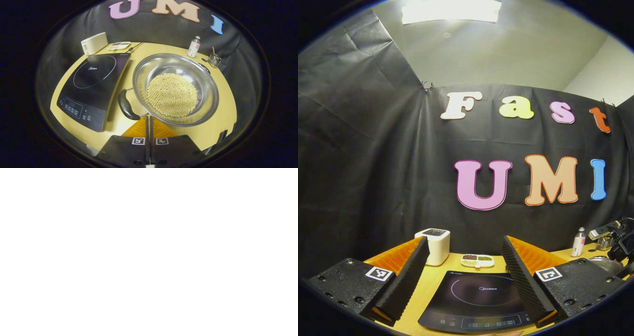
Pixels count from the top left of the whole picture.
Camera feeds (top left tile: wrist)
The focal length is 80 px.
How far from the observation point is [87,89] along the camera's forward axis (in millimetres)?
171

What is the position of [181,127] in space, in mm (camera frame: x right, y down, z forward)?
(95, 142, 176)

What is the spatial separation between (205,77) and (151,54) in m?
0.327

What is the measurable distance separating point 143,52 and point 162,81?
0.952 feet

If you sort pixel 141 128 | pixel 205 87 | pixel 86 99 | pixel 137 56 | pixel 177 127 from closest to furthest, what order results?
pixel 141 128
pixel 86 99
pixel 177 127
pixel 205 87
pixel 137 56

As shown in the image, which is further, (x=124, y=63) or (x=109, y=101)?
(x=124, y=63)

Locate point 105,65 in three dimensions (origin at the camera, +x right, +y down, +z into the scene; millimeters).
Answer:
(-172, -90, 243)

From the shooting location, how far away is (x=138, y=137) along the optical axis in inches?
2.82

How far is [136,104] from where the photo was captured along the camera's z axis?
22.2 centimetres

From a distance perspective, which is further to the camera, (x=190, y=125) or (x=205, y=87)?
(x=205, y=87)

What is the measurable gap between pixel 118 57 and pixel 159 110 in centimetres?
28.2

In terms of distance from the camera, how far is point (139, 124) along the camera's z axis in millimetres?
105

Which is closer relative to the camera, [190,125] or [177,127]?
[190,125]

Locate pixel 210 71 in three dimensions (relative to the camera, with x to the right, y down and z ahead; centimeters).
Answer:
(41.8, -10.8, 37.7)

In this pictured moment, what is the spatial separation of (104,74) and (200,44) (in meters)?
0.767

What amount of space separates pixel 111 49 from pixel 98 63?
0.241m

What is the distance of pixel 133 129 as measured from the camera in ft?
0.293

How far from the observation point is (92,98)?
157 mm

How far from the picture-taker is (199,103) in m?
0.201

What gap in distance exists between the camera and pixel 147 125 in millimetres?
104

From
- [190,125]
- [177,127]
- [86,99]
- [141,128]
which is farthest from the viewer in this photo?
[177,127]

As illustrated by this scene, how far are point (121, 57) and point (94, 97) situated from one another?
0.213 metres

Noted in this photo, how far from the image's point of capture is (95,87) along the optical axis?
180 millimetres
